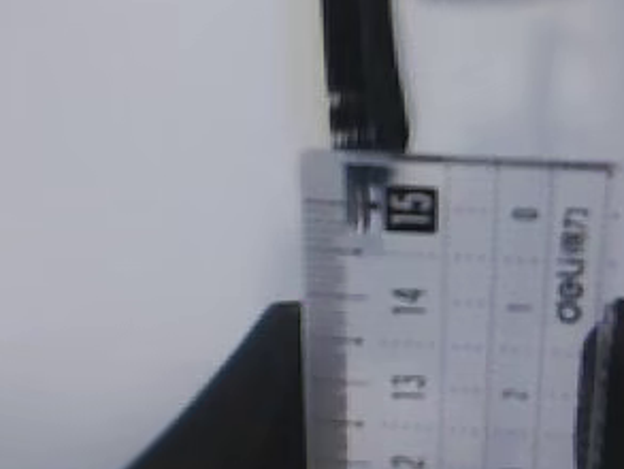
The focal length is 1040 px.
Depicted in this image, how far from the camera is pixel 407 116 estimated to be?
0.225 metres

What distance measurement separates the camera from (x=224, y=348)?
0.742 ft

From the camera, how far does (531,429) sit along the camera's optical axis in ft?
0.347

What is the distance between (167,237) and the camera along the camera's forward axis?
0.738 ft

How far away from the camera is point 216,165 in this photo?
22.4 centimetres

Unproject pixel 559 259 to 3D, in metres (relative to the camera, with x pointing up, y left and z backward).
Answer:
(-0.002, -0.023, -0.096)

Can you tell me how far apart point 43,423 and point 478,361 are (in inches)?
5.64

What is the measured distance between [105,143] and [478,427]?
13.6 centimetres

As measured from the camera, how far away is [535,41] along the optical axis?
22.5 centimetres

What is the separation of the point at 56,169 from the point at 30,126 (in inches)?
0.40

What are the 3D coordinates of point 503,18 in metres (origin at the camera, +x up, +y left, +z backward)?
(0.047, -0.042, -0.224)

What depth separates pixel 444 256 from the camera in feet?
0.320

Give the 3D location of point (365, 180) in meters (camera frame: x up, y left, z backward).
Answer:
(0.005, -0.005, -0.095)

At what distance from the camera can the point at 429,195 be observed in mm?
95

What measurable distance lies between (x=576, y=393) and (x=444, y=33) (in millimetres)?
135

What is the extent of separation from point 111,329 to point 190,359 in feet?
0.056

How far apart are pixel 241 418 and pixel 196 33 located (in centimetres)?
14.3

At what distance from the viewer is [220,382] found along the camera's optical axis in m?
0.101
